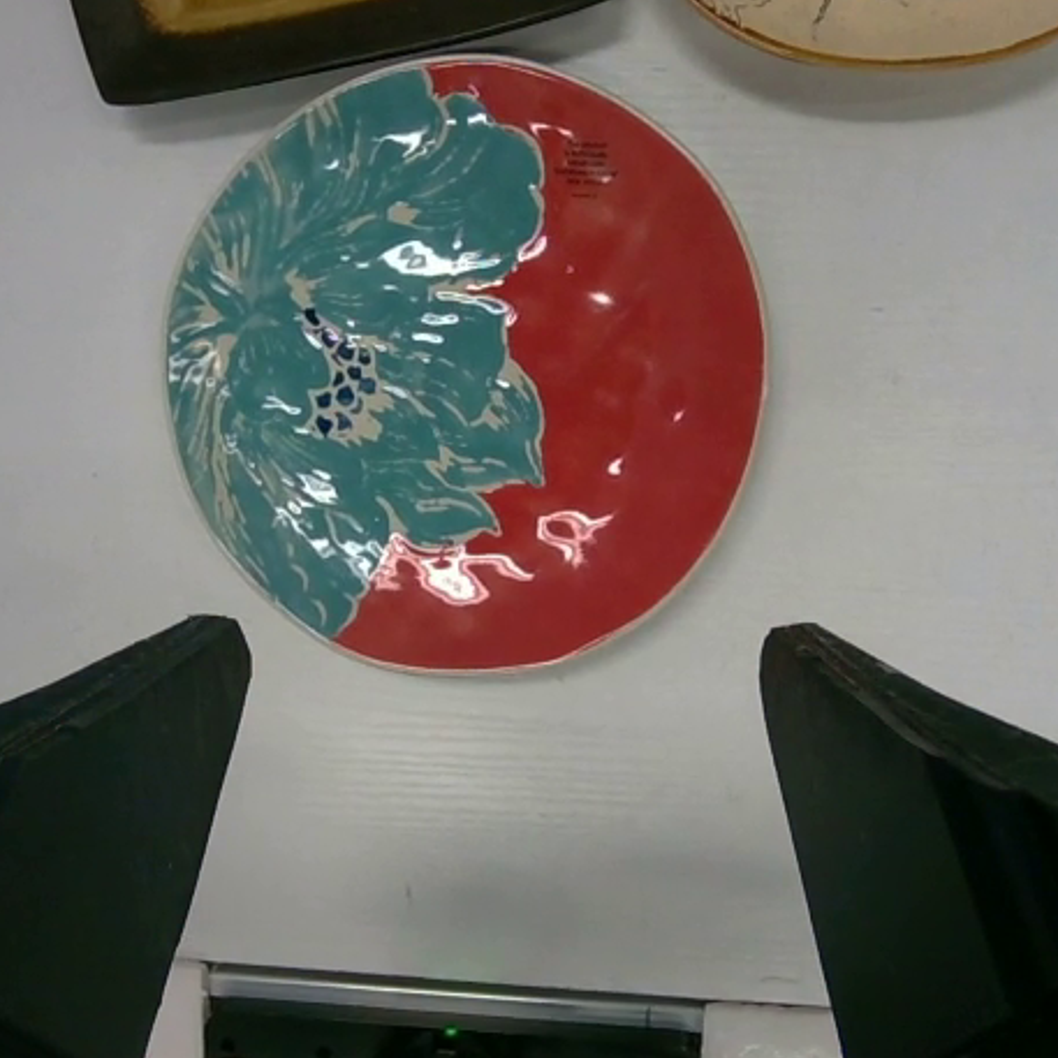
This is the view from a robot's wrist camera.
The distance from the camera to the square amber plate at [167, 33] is 31.9 centimeters.
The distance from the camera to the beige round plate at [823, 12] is 30.5 centimeters.
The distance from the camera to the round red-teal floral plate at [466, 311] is 32.7 centimeters.
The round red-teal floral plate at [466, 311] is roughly 21.0 centimeters across.
